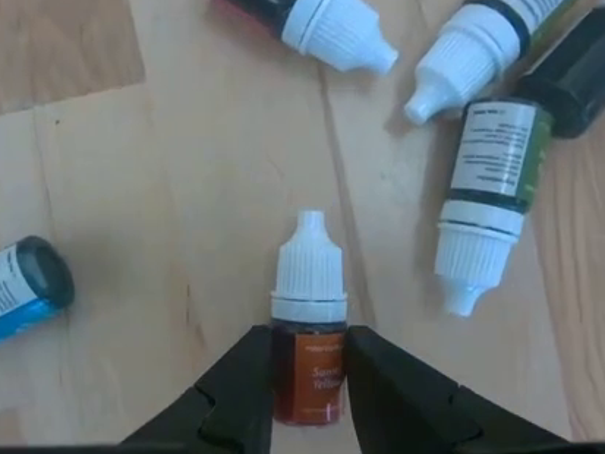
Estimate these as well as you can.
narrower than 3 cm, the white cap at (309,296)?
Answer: yes
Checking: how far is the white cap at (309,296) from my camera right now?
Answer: It's roughly 10.5 cm from the lens.
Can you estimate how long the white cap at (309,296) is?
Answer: That's around 2.7 cm.
